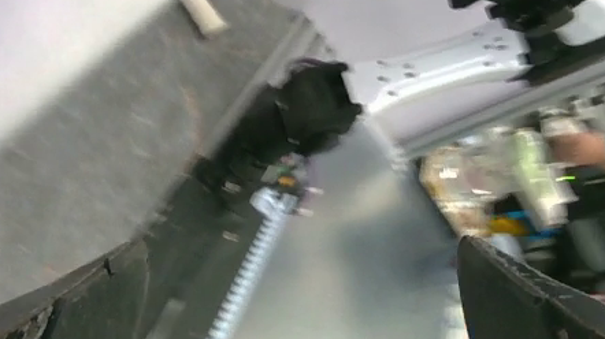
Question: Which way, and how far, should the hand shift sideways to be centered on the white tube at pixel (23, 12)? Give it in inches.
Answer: That's 4.4 inches left.

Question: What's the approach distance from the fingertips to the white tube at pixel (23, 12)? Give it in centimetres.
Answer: About 10.7 centimetres.

